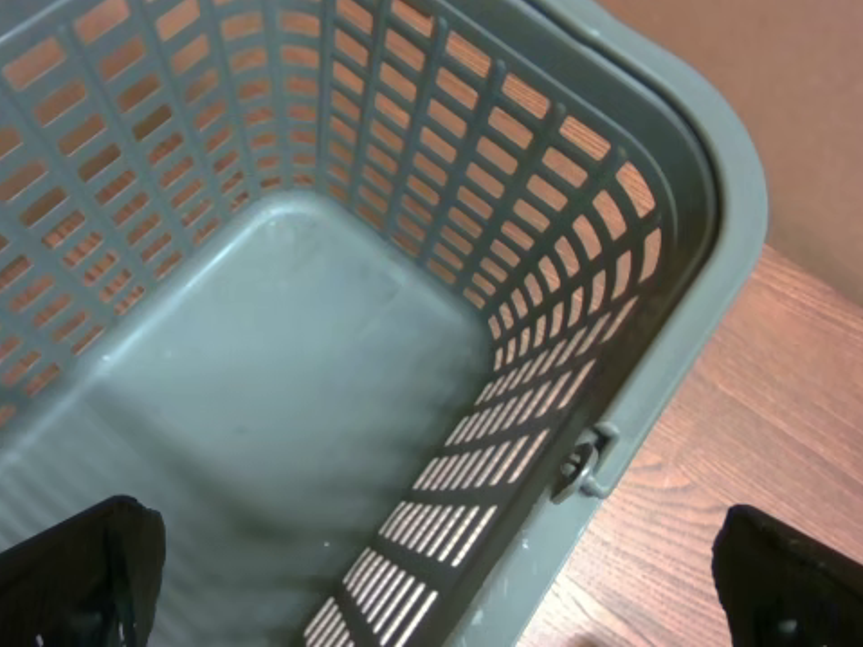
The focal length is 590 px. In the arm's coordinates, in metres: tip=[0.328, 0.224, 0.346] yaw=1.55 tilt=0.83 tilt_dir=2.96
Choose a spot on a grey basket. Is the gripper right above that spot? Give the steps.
Grey basket: at (305, 253)
Going straight down, the gripper lands at: (344, 540)
Gap right in the image ≈ -0.043 m
Gap up in the image ≈ 0.213 m
Image right, in the arm's axes = (cos(yaw), sin(yaw)) = (cos(1.55), sin(1.55)) = (0.021, 1.000)
Image up, in the arm's axes = (-sin(yaw), cos(yaw)) = (-1.000, 0.021)
Move = gap right · image right + gap up · image up = -0.043 · (0.021, 1.000) + 0.213 · (-1.000, 0.021) = (-0.214, -0.039) m
Target = tip + move = (0.328, 0.224) + (-0.214, -0.039) = (0.114, 0.185) m
Length of the move = √((-0.214)² + (-0.039)²) = 0.218 m
Lined up (within 0.02 m)? 0.218 ≥ 0.02, so no
